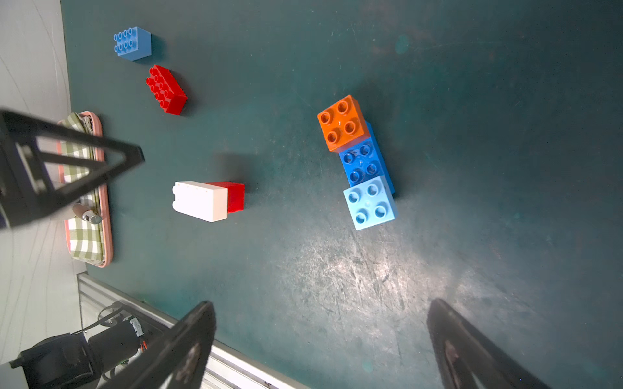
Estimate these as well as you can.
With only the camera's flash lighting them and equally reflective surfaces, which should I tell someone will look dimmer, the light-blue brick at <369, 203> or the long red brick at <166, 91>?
The long red brick.
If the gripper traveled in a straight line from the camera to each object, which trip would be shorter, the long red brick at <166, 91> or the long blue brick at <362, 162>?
The long blue brick.
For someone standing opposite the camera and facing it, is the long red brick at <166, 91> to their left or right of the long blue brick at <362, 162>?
Right.
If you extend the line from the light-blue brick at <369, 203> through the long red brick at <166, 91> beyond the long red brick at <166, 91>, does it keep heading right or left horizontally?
Left.
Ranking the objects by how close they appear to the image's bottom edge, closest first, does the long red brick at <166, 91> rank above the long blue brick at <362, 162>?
No.
